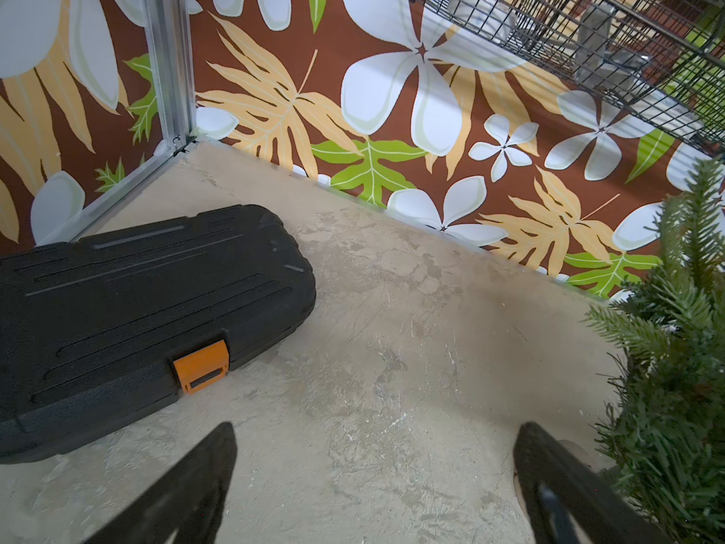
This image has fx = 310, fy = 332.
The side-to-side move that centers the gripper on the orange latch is 14 cm to the left.
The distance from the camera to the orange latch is 24 cm.
